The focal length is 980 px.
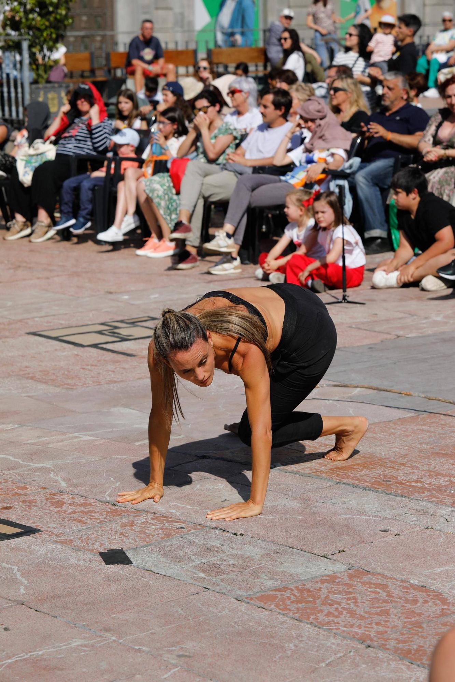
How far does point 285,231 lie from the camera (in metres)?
9.10

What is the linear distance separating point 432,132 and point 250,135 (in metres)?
1.97

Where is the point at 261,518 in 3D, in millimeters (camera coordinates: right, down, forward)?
(134, 706, 3918)

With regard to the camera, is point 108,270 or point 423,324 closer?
point 423,324

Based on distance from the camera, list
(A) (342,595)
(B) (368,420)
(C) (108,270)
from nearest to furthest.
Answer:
1. (A) (342,595)
2. (B) (368,420)
3. (C) (108,270)

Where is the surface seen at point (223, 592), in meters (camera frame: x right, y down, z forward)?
(-0.01, 0.83, 3.24)

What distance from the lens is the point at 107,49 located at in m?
22.5

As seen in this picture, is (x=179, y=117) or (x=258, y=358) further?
(x=179, y=117)

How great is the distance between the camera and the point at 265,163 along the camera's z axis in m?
10.2

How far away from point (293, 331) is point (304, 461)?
0.79m

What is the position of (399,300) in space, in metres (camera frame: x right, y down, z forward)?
(1.43, -0.33, 8.22)

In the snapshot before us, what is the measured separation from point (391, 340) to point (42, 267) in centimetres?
469

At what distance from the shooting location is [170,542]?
3.68 m

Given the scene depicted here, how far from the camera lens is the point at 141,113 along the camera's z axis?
40.9ft

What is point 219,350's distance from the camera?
378cm

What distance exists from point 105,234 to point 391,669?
28.7 ft

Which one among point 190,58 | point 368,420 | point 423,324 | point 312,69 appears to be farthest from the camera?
point 190,58

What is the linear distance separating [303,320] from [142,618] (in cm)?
168

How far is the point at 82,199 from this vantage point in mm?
11523

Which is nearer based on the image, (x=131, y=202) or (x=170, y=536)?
(x=170, y=536)

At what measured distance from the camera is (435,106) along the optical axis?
634 inches

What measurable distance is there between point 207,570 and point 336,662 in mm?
755

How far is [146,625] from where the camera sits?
3010 mm
